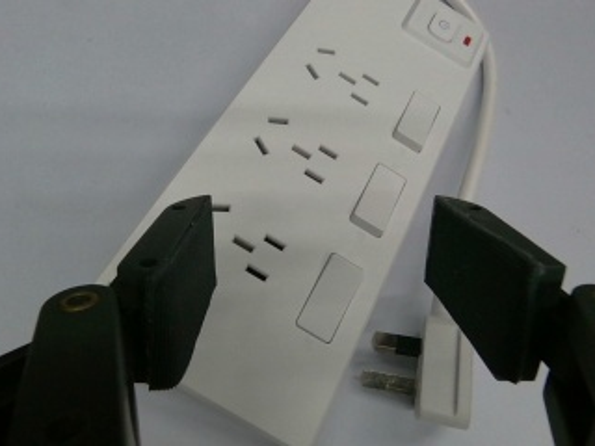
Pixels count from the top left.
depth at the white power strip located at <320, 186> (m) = 0.15
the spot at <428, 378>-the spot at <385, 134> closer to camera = spot at <428, 378>
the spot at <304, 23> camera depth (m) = 0.18
